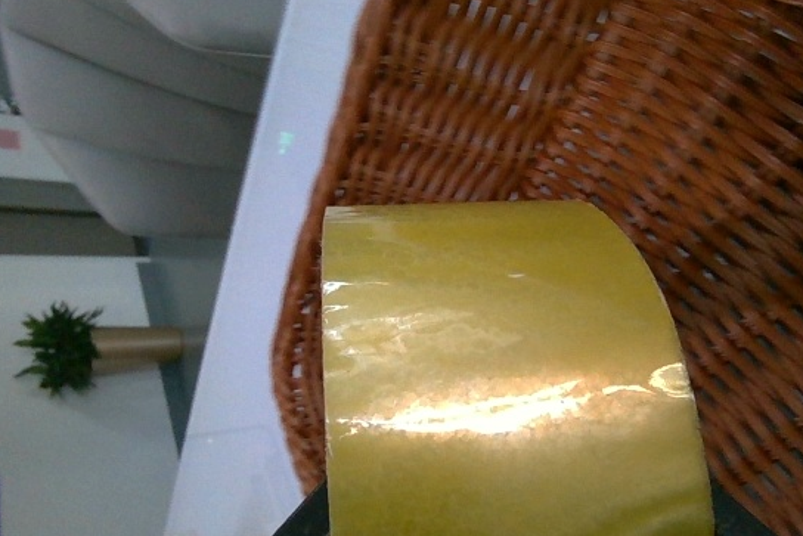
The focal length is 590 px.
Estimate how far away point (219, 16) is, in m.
0.59
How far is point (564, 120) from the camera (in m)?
0.18
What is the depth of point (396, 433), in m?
0.07
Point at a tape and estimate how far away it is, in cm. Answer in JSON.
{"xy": [507, 442], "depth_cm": 7.3}
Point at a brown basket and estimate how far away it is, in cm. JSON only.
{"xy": [765, 191], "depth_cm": 13.5}
